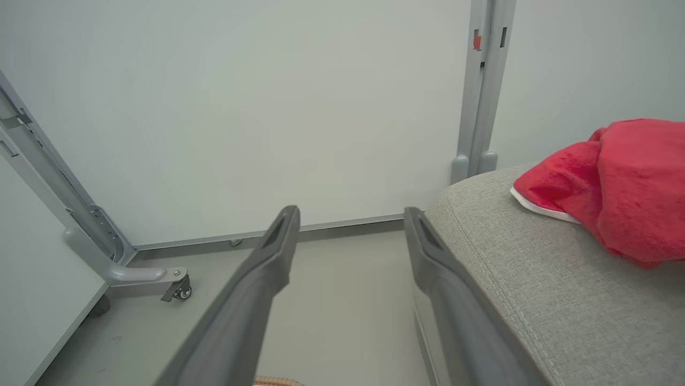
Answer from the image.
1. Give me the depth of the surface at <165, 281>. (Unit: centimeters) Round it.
64 cm
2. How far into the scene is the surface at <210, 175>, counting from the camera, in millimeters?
637 mm
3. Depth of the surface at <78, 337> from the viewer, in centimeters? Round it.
62 cm
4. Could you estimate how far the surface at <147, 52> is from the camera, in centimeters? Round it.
48 cm
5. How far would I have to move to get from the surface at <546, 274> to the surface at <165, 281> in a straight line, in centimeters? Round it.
76 cm
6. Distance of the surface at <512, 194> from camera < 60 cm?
yes
